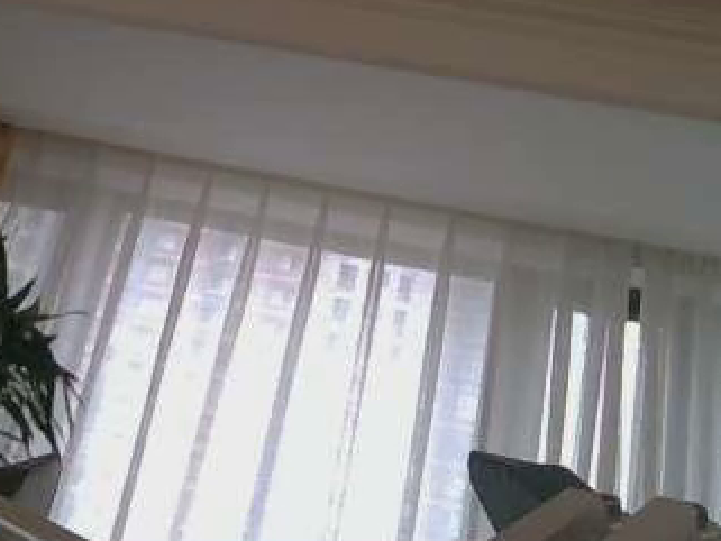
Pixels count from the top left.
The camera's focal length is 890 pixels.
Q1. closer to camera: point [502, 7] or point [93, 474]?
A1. Point [502, 7].

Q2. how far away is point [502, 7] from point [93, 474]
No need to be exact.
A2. 5 ft.

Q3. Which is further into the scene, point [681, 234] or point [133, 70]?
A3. Point [681, 234].

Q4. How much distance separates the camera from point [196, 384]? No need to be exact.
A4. 8 ft.

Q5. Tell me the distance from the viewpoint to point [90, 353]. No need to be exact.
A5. 8 ft.

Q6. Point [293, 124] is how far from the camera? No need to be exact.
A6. 7 ft.

